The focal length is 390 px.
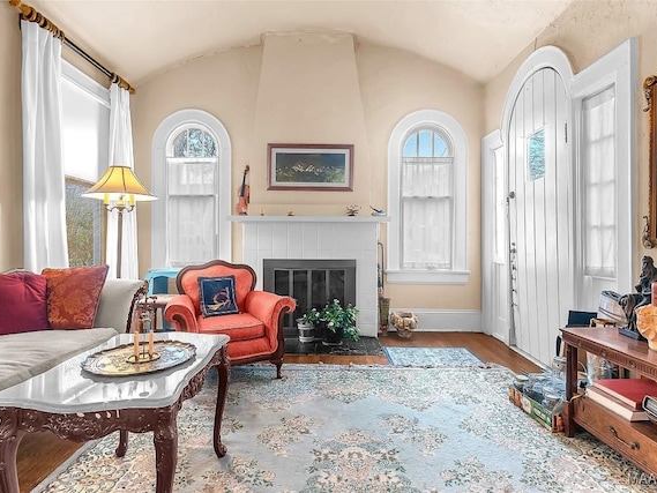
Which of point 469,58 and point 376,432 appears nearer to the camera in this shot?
point 376,432

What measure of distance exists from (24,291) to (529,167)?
4.16 metres

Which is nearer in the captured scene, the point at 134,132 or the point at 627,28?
the point at 627,28

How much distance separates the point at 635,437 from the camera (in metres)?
1.81

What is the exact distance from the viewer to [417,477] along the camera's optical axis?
1.83 metres

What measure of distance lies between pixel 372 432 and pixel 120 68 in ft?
14.9

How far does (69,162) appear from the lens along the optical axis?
3.77 m

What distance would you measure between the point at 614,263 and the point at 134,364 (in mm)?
2967

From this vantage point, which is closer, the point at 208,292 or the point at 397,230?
the point at 208,292

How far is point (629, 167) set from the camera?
2.45 metres

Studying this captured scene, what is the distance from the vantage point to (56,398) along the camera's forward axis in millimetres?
1332

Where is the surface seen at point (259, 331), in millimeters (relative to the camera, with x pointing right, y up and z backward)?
(-546, -673, -3096)

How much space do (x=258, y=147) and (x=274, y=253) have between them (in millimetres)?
1251

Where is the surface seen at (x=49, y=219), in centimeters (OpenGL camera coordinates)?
(-228, 22, -323)

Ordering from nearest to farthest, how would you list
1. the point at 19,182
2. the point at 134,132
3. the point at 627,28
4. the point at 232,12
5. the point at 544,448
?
the point at 544,448, the point at 627,28, the point at 19,182, the point at 232,12, the point at 134,132

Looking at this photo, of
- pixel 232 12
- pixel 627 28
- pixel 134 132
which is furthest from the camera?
pixel 134 132

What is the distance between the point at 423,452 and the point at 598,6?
3225 millimetres

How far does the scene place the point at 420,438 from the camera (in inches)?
86.4

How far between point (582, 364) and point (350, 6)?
383 cm

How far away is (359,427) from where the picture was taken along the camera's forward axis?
2317 millimetres

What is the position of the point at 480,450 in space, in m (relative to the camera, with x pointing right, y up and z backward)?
(0.81, -1.08, -2.06)

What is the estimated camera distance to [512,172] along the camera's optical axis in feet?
13.1

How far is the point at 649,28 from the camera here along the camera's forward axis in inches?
92.1
